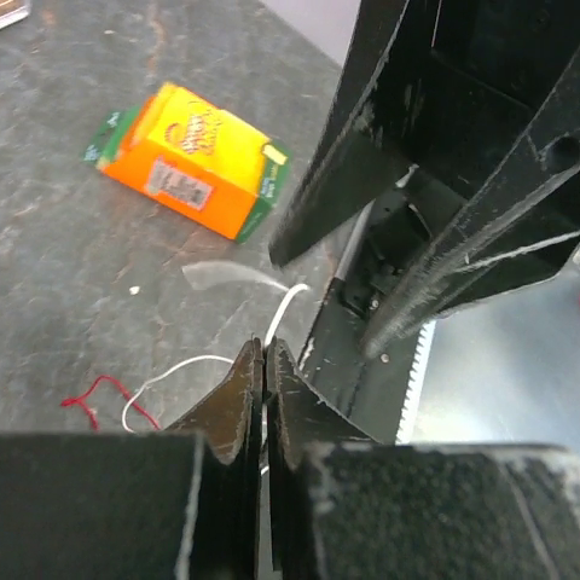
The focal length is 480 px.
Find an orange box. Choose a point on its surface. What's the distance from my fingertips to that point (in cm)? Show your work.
Where the fingertips would meet: pixel (264, 353), depth ≈ 14.9 cm
Orange box: pixel (180, 150), depth ≈ 36.7 cm
Forward = object depth − fingertip depth = 36.7 − 14.9 = 21.8 cm
Right of the fingertips ≈ -6.9 cm
Down from the fingertips ≈ -12.9 cm
Straight-line distance = √(forward² + right² + down²) = √(21.8² + (-6.9)² + (-12.9)²) = 26.3 cm
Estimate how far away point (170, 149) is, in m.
0.364
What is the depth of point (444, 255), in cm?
13.8
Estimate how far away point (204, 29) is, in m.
0.551
